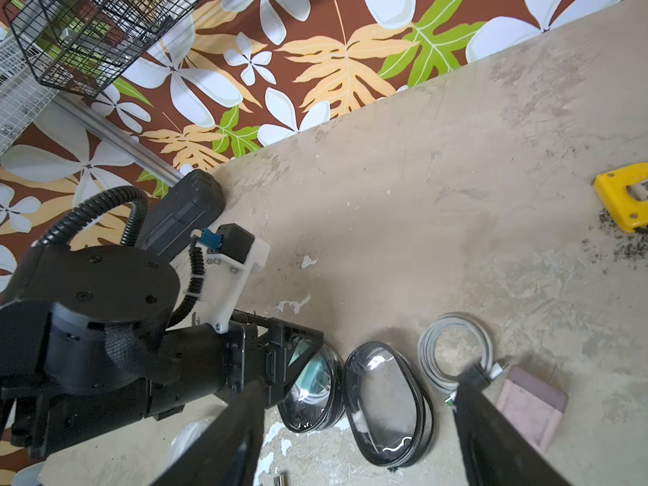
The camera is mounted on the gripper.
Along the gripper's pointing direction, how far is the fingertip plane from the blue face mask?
No blue face mask visible.
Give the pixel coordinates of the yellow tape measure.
[643, 193]
